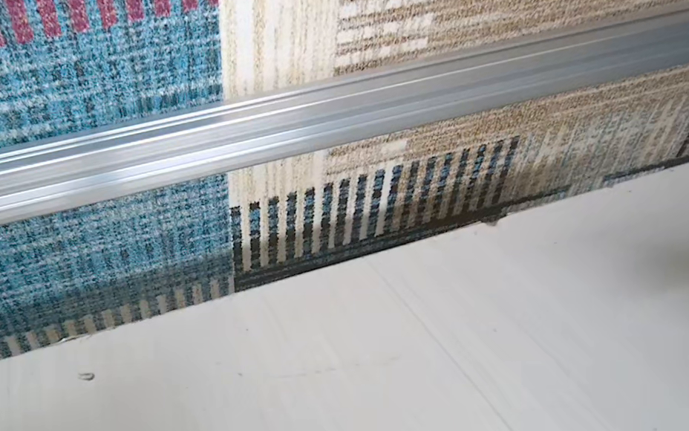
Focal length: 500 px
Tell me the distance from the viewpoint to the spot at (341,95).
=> Looks like 32.7 cm.
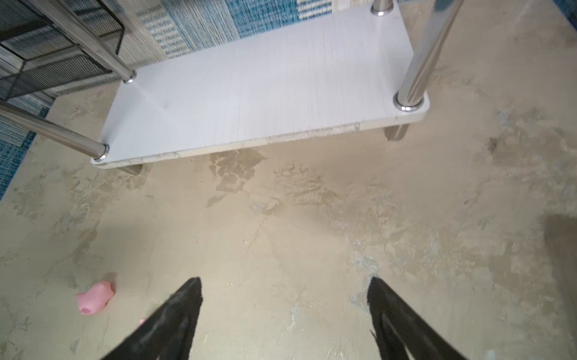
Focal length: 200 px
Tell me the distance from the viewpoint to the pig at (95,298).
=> Looks like 29.1 cm.
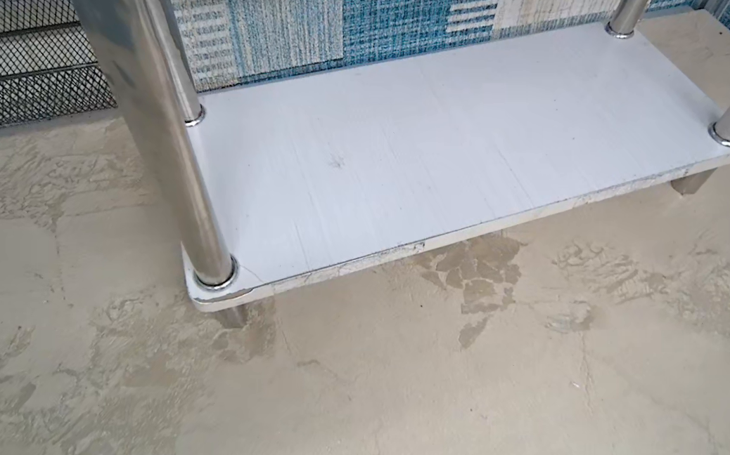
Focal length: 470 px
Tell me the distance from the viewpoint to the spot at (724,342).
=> Looks like 38.7 cm.
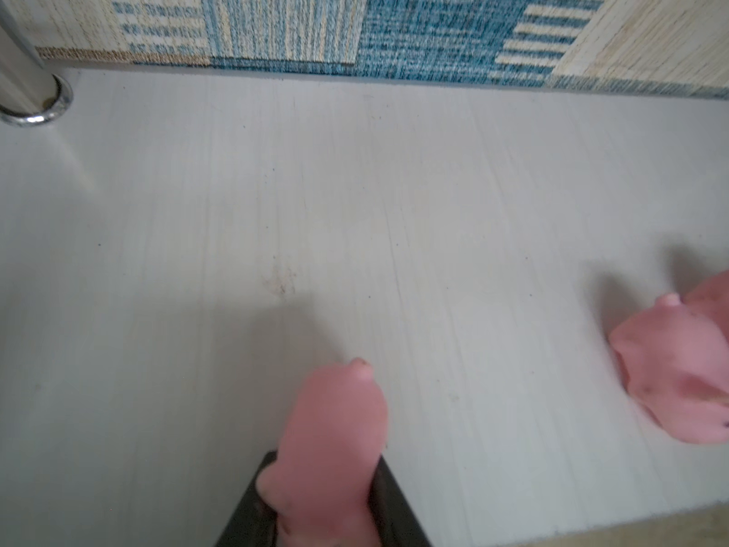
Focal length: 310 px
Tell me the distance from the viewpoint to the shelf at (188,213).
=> Looks like 12.0 cm.
